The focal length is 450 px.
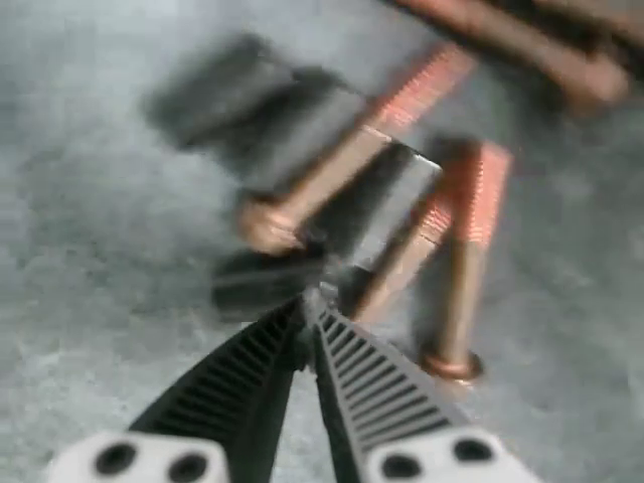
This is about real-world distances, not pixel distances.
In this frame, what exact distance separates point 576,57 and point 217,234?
10.7cm

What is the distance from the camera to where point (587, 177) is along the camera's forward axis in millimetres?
127

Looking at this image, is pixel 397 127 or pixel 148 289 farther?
pixel 148 289

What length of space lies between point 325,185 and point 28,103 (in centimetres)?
9.1

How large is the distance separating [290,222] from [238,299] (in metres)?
0.03

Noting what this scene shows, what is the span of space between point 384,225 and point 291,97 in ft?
0.14

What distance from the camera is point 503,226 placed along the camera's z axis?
5.21 inches

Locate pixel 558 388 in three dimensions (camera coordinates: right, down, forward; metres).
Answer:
(0.074, 0.046, 0.143)

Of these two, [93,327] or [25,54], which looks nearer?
[25,54]

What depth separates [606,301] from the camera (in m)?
0.14

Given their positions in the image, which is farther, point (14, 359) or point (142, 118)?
point (14, 359)

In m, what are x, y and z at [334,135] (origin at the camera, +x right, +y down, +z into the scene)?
(0.003, -0.028, 0.121)

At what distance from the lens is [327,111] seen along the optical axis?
0.380 feet

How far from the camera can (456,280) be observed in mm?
130

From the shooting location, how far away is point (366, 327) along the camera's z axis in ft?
0.47

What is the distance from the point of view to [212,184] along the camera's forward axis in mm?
136

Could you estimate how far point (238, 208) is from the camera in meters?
0.14

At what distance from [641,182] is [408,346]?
0.08 meters

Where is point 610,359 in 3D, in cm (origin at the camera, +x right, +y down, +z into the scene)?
(8.8, 3.6, 13.9)

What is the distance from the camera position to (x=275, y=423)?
0.345 feet
